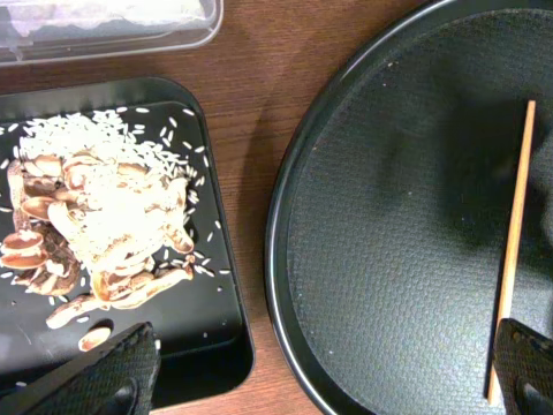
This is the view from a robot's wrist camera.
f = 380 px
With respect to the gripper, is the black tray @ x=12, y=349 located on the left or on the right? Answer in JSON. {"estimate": "left"}
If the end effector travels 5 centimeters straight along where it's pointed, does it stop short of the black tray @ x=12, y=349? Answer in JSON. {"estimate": true}
